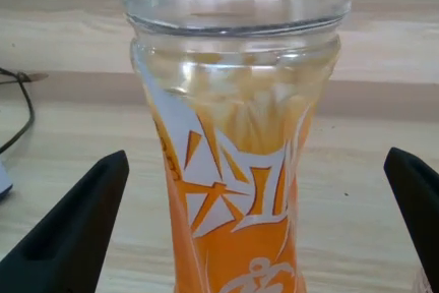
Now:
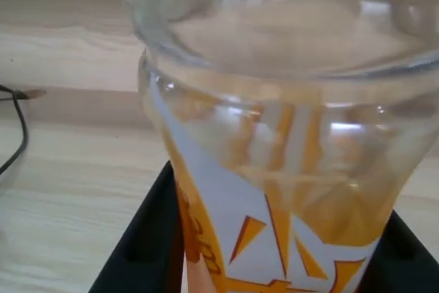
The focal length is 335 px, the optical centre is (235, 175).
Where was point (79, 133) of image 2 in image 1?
[83, 110]
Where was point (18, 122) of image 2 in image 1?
[24, 102]
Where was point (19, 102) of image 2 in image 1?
[24, 84]
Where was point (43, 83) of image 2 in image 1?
[44, 68]
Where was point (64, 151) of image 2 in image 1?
[70, 125]
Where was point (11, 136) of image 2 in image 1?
[18, 114]
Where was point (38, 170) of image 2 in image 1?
[46, 141]
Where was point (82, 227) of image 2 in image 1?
hidden
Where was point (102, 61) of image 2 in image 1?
[101, 44]
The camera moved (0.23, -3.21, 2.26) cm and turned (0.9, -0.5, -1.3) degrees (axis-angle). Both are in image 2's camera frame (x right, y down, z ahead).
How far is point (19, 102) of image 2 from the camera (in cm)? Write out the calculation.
Match in image 1: (24, 84)
Lens distortion: small
Without the rotation = (24, 84) rotated by (-0.9, 0.5, 1.3) degrees = (31, 85)
Parallax in y = 85 - 102 = -17 px
Pixels from centre = 85 - 175 = -90 px
Depth = (focal length · move down - pixels from centre · move ahead) / parallax = (335 · (-3.21) - (-90) · 2.26) / (-17) = (-1075.35 - (-203.4)) / (-17) = -871.95 / (-17) = 51.3 cm
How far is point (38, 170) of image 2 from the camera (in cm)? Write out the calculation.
Match in image 1: (46, 141)
Lens distortion: small
Without the rotation = (46, 141) rotated by (-0.9, 0.5, 1.3) degrees = (51, 142)
Parallax in y = 142 - 170 = -28 px
Pixels from centre = 142 - 175 = -33 px
Depth = (focal length · move down - pixels from centre · move ahead) / parallax = (335 · (-3.21) - (-33) · 2.26) / (-28) = (-1075.35 - (-74.58)) / (-28) = -1000.77 / (-28) = 35.7 cm
